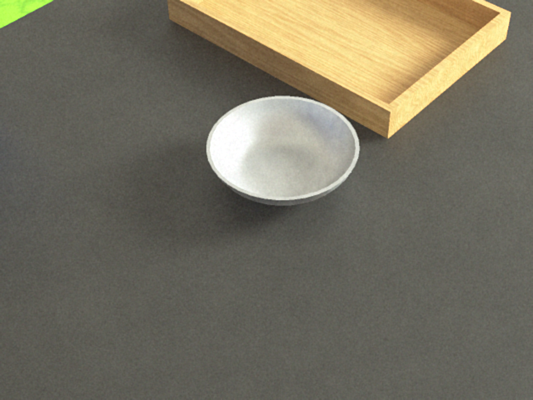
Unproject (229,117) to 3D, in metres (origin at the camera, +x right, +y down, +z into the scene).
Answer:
(-0.030, -0.066, 0.796)

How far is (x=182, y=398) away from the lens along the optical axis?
645mm

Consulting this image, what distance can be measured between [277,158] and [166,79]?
144 mm

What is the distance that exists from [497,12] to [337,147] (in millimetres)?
221

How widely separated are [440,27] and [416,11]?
32 millimetres

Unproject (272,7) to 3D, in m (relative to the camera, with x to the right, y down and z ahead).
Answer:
(0.006, -0.184, 0.945)

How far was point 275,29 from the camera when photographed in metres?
0.920

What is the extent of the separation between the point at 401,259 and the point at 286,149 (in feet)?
0.465

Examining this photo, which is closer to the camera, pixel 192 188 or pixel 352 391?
pixel 352 391

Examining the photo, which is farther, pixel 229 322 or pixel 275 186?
pixel 275 186

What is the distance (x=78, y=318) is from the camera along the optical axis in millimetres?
692

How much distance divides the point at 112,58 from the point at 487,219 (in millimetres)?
368

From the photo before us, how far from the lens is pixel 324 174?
2.566 feet

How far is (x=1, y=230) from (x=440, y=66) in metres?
0.382

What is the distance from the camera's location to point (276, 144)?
0.809 m

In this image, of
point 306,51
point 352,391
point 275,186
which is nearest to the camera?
point 352,391

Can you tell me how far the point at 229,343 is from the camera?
0.676m

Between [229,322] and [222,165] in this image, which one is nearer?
[229,322]

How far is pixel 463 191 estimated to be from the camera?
774 millimetres

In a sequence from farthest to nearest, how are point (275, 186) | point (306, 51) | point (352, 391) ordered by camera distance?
point (306, 51) → point (275, 186) → point (352, 391)

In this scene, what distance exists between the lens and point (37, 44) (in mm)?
913

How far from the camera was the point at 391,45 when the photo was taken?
901 mm

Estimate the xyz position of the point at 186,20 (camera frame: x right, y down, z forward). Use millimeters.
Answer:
(-75, -166, 921)
